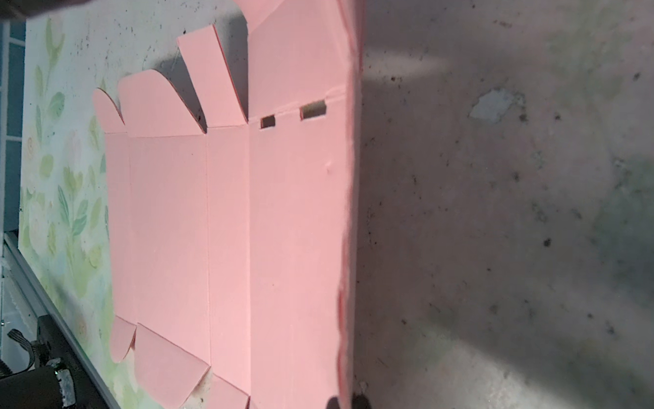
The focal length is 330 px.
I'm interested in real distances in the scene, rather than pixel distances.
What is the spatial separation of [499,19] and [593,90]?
38 mm

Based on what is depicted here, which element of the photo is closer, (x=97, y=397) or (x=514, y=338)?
(x=514, y=338)

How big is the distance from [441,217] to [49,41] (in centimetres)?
47.3

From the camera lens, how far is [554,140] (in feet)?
0.348

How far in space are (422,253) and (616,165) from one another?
0.222 ft

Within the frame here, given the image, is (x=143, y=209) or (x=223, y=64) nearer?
(x=223, y=64)

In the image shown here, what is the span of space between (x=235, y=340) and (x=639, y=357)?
17.4cm

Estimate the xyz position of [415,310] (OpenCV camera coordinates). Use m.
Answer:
(0.037, 0.042, 0.135)

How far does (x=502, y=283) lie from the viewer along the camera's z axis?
11.5cm

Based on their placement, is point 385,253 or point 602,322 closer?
point 602,322

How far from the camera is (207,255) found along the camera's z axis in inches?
8.09

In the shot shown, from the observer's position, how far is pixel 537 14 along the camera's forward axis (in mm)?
110

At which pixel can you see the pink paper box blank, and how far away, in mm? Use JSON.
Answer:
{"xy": [222, 221], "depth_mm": 193}

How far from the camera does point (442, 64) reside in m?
0.129

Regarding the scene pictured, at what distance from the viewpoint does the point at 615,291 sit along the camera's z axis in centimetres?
9.6

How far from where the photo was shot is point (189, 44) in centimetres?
20.3

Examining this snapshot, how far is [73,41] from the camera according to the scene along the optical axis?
1.161ft

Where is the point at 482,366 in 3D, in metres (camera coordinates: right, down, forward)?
(0.059, 0.057, 0.119)
